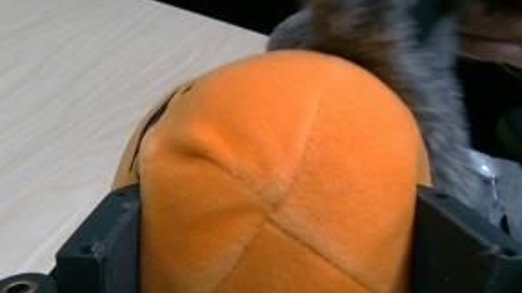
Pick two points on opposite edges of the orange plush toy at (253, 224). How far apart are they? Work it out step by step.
True span: about 6.0 cm
Endpoints: (142, 224), (411, 224)
Span in pixels = 411 - 142 = 269 px
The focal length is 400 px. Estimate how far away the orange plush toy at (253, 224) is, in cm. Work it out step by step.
Depth = focal length * true span / span in pixels = 400 * 6.0 / 269 = 8.9 cm
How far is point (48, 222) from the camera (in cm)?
21.6
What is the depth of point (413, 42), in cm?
12.7
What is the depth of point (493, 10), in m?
0.184
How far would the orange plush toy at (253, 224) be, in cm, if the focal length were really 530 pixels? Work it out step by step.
Depth = focal length * true span / span in pixels = 530 * 6.0 / 269 = 11.8 cm
